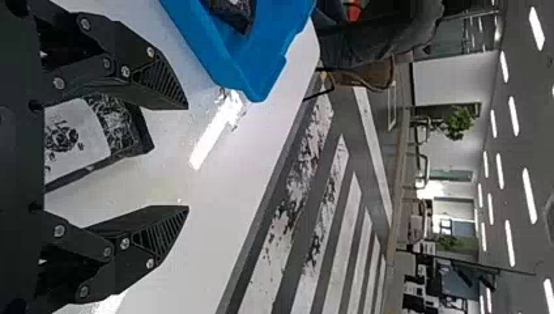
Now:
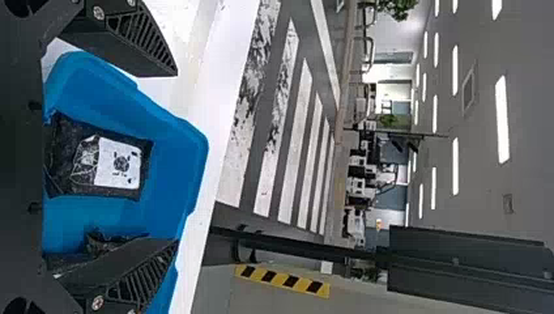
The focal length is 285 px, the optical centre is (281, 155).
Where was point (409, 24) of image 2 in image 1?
[465, 143]
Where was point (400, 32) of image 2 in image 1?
[456, 150]
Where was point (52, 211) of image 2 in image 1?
out of view
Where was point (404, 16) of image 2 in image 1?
[459, 136]
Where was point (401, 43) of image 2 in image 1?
[458, 161]
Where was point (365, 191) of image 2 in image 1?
out of view
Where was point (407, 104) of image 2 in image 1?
[470, 225]
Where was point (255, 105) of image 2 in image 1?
[295, 220]
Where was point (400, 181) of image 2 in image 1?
out of view
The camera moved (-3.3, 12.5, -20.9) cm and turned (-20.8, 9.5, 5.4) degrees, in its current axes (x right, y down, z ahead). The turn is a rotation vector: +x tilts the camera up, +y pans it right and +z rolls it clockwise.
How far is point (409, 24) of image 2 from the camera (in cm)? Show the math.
In image 1: (465, 143)
Lens distortion: small
With the camera's turn undone = (465, 143) rotated by (20.8, -9.5, -5.4) degrees = (410, 23)
Shift in x = 410 - 409 = 1 px, too small to triangulate
Estimated depth: about 841.3 cm
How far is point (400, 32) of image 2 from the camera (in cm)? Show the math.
In image 1: (456, 150)
Lens distortion: small
With the camera's turn undone = (456, 150) rotated by (20.8, -9.5, -5.4) degrees = (401, 31)
Shift in x = 401 - 400 = 1 px, too small to triangulate
Estimated depth: about 855.8 cm
